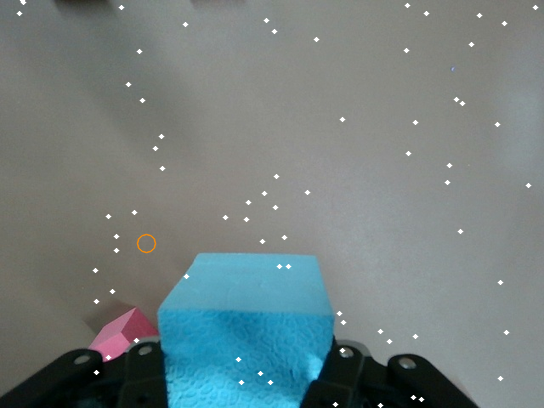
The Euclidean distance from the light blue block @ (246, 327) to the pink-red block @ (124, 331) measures 0.390 m.
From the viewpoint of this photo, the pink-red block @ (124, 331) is 0.424 m away.
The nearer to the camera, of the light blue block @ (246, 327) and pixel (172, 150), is the light blue block @ (246, 327).
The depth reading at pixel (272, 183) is 0.437 m.
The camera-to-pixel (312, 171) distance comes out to 0.436 m.
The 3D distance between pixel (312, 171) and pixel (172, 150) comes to 0.182 m.
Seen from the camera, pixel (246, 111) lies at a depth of 0.410 m.
